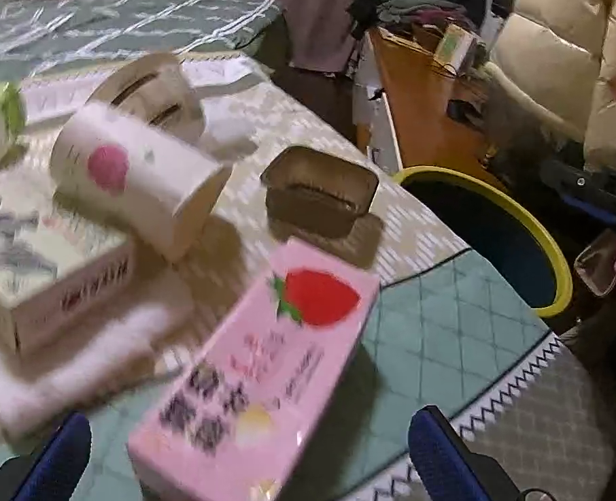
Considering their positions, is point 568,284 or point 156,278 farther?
point 568,284

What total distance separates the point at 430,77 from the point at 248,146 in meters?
1.315

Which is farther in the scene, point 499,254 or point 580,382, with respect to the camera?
point 499,254

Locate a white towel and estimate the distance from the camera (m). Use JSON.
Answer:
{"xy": [72, 358], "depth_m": 0.156}

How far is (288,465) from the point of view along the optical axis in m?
0.119

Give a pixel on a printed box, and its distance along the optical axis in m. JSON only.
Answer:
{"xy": [38, 263], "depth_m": 0.154}

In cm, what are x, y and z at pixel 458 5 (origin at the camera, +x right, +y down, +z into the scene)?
(87.2, -135.7, 192.0)

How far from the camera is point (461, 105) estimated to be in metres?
1.094

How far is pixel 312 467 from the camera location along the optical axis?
157 millimetres

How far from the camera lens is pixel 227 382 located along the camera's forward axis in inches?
5.32

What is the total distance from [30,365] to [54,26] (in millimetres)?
1653

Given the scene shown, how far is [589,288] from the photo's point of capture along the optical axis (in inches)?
19.62

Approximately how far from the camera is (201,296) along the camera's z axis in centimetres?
21.2

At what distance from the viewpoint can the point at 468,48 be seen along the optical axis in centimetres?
148.1

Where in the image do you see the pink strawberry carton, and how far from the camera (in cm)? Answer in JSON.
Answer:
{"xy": [255, 378], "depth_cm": 13.9}

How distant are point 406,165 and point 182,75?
61.1 cm

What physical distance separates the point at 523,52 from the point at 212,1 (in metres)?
1.708

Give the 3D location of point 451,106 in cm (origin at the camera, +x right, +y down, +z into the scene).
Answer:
(40.8, -40.4, 107.3)

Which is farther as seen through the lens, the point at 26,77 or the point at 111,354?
the point at 26,77

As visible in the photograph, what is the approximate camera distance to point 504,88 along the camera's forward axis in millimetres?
598

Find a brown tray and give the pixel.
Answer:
(320, 191)
